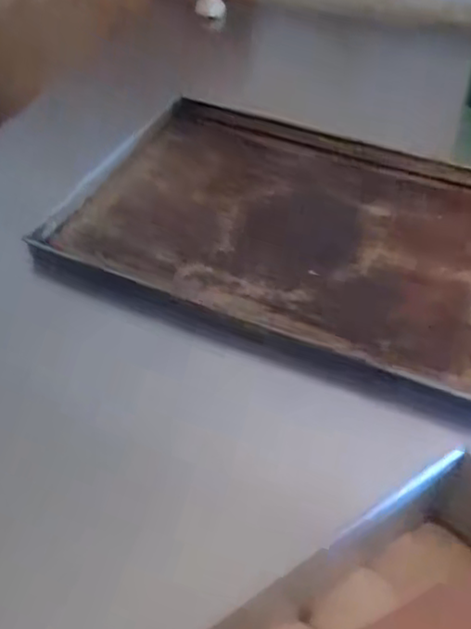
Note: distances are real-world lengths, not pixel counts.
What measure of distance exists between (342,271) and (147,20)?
861 millimetres

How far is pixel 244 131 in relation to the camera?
1.04m

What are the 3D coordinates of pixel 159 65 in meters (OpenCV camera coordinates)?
(-0.173, -0.571, 1.540)

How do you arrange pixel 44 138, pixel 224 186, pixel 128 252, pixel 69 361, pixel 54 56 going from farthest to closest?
pixel 54 56 → pixel 69 361 → pixel 44 138 → pixel 224 186 → pixel 128 252

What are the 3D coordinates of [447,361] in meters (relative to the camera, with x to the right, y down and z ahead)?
(0.240, 0.053, 0.777)

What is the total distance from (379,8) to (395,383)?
45.75 inches

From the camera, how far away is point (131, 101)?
1.68 meters

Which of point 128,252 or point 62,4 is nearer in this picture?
point 128,252

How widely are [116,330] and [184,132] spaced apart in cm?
48.3

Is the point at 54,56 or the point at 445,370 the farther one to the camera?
the point at 54,56

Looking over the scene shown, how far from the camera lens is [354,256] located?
88.7 cm

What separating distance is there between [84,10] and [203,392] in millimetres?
863

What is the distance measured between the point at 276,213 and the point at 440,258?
0.23 metres

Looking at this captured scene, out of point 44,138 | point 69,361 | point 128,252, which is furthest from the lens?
point 69,361

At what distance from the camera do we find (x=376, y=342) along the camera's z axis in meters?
0.78

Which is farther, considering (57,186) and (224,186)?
(57,186)

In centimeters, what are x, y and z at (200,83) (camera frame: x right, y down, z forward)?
(-8.0, -53.2, 155.0)

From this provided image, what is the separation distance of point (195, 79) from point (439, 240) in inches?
33.98

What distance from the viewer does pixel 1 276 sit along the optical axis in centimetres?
129.9

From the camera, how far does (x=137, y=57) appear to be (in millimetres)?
1541

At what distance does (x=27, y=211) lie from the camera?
1.25 m

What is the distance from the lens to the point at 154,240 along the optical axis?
88.6cm

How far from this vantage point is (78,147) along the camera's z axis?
123.1 centimetres
